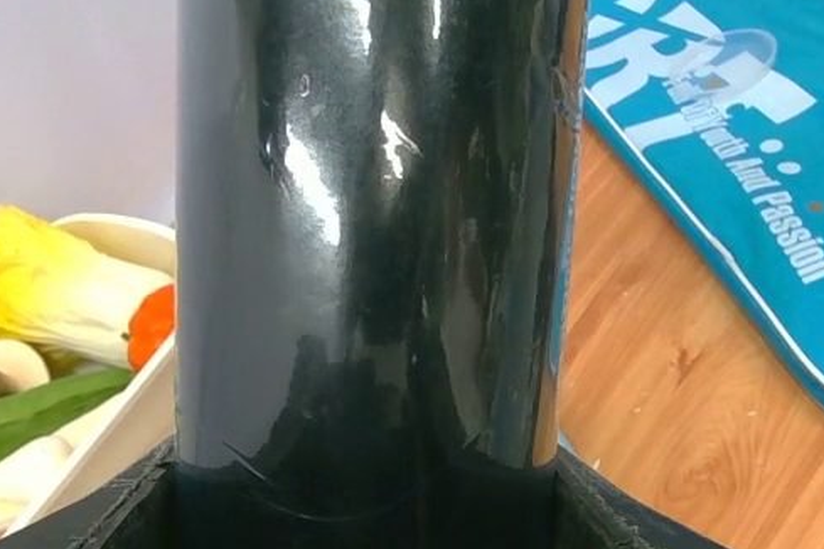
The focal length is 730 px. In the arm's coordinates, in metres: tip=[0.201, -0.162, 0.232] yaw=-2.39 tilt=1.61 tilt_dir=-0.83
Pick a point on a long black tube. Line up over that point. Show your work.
Long black tube: pixel (379, 108)
Where the gripper would land: (363, 454)
Gap right in the image ~ 0.034 m
Gap up in the image ~ 0.003 m
Image right, in the arm's axes = (cos(yaw), sin(yaw)) = (cos(-2.39), sin(-2.39)) = (-0.731, -0.683)
Image up, in the arm's axes = (-sin(yaw), cos(yaw)) = (0.683, -0.731)
Move = gap right * image right + gap up * image up = 0.034 * (-0.731, -0.683) + 0.003 * (0.683, -0.731) = (-0.023, -0.025) m
Goal = tip + move = (0.201, -0.162) + (-0.023, -0.025) = (0.178, -0.187) m
Length of the move = sqrt((-0.023)**2 + (-0.025)**2) = 0.034 m
Already lined up (within 0.02 m)? 0.034 >= 0.02, so no
